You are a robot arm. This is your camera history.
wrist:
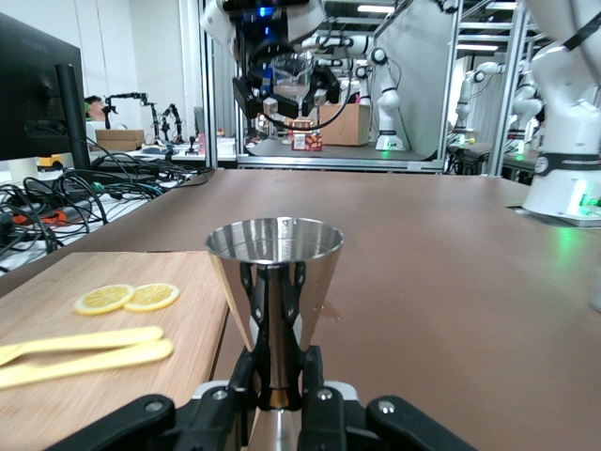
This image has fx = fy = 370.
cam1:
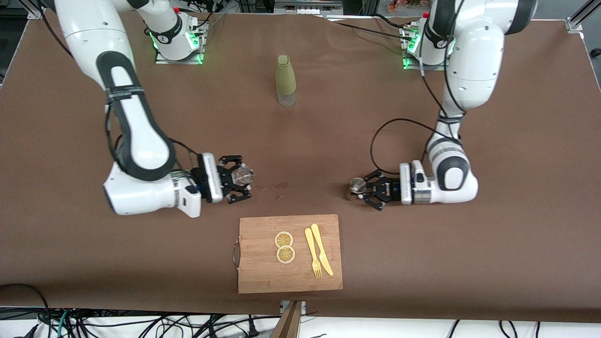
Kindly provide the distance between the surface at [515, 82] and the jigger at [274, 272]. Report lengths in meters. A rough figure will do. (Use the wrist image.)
1.65 m

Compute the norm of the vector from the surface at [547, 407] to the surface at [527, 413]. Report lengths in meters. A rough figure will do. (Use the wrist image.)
0.02 m

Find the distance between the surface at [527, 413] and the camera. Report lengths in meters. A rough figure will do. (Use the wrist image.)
0.27 m

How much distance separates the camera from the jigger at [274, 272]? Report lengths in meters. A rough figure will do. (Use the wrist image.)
0.11 m

